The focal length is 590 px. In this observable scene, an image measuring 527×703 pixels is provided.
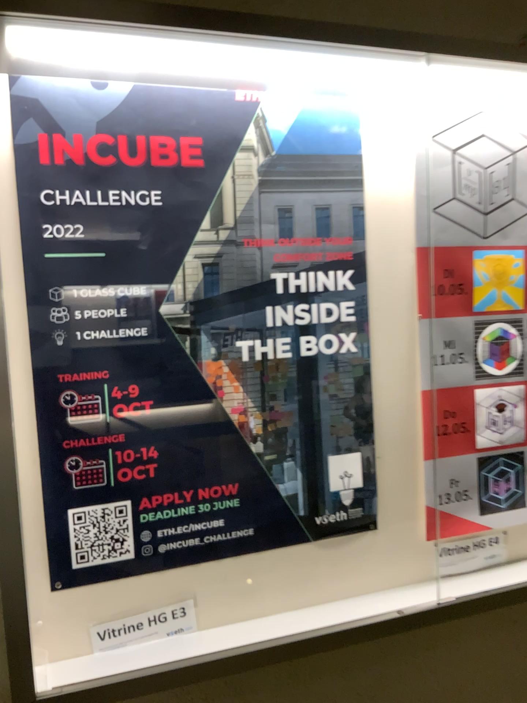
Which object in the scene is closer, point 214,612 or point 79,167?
point 79,167

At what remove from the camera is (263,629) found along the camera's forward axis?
1436mm

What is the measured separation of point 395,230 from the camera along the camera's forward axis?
1.57 metres

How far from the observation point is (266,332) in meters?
1.47

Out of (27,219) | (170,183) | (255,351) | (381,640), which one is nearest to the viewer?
(27,219)

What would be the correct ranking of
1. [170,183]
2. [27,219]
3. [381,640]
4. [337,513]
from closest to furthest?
[27,219] < [170,183] < [337,513] < [381,640]

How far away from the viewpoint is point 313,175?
58.5 inches

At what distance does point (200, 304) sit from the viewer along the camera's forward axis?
1.41 m

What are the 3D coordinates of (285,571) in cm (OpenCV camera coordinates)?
(6, 59, 153)

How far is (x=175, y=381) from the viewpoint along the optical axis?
1411 mm

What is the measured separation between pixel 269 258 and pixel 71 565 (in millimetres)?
861

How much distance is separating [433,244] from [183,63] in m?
0.79

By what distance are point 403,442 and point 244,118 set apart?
941 mm

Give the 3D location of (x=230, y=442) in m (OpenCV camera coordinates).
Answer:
(-0.08, 0.24, 1.46)

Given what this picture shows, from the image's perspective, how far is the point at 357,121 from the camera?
1521mm

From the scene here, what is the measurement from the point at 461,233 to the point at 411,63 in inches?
18.5

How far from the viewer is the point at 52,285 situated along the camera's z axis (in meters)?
1.30

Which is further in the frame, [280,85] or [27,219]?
[280,85]

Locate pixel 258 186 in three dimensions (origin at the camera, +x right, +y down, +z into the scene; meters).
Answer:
(-0.01, -0.38, 1.44)

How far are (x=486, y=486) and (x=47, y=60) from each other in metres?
1.55

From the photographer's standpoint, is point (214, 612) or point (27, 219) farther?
point (214, 612)

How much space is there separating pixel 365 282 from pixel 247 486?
606mm

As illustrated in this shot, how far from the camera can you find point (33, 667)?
129 cm
